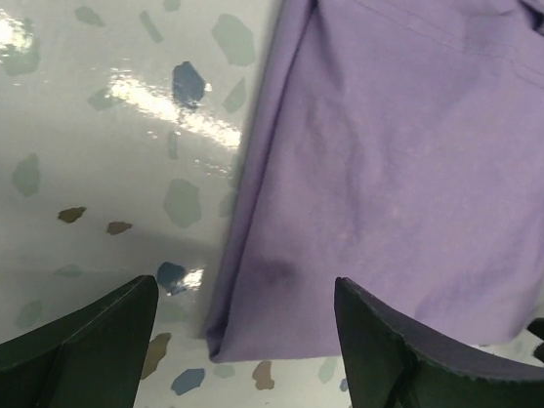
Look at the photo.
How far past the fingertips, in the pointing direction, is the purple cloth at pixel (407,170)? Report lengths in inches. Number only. 2
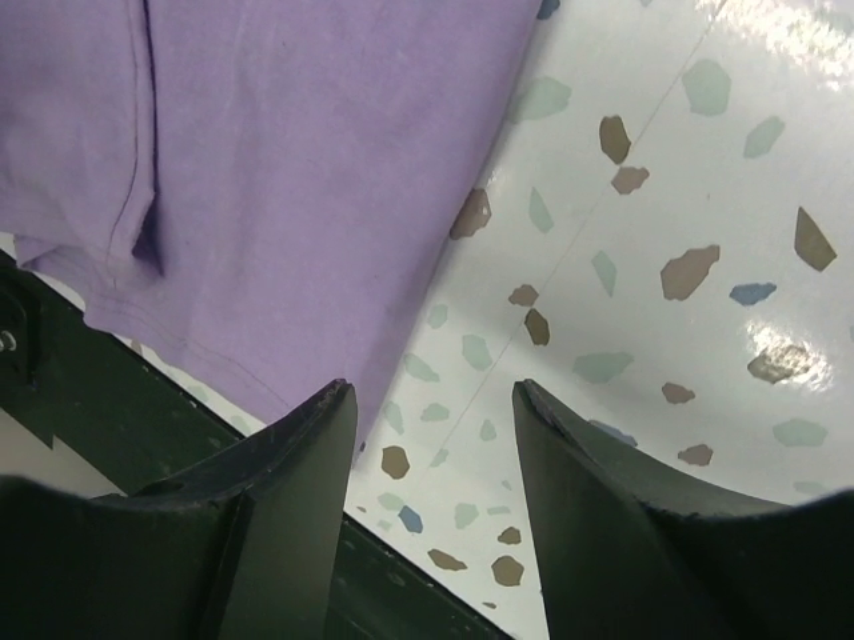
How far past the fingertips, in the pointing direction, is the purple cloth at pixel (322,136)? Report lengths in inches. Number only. 4
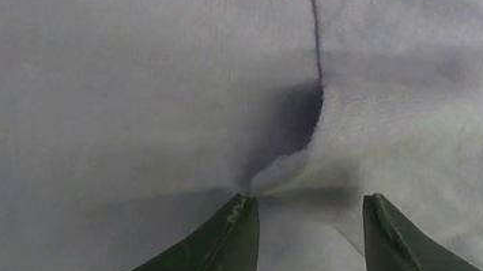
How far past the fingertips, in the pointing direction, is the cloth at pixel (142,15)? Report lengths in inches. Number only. 1
